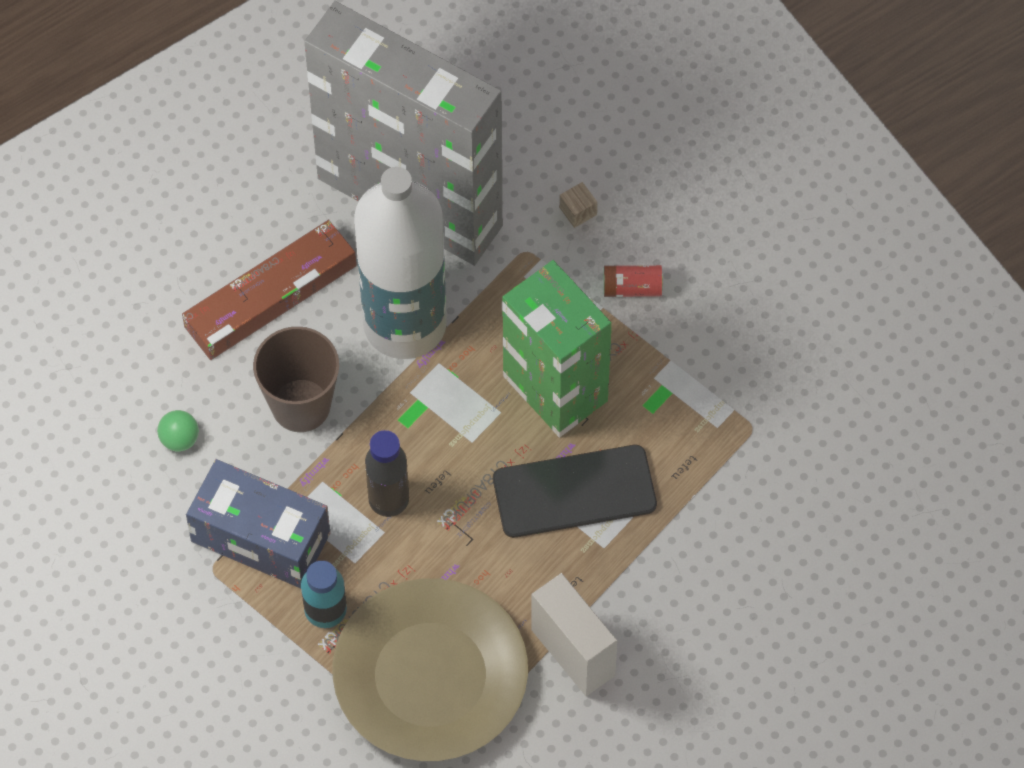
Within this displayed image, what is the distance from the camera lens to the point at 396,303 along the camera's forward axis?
3.954 metres

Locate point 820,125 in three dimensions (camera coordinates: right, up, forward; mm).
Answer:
(332, 278, 4192)

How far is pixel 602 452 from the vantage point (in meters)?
4.015

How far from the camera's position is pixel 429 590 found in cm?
394.1

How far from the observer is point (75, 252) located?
162.48 inches

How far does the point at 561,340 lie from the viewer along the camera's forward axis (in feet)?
12.706

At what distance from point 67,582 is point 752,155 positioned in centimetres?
86.6

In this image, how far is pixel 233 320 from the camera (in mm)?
4054

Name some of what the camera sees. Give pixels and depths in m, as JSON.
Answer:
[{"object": "phone", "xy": [574, 491], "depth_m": 3.997}]

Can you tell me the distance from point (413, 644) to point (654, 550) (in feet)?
0.875

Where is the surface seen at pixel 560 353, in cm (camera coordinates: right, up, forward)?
(4.8, 3.0, 386.7)

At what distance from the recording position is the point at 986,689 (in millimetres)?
3912

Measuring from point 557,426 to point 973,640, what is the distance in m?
0.478

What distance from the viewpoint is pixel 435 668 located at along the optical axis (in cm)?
391.8

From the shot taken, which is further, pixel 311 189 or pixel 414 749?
pixel 311 189

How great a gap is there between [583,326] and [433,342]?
24.0cm
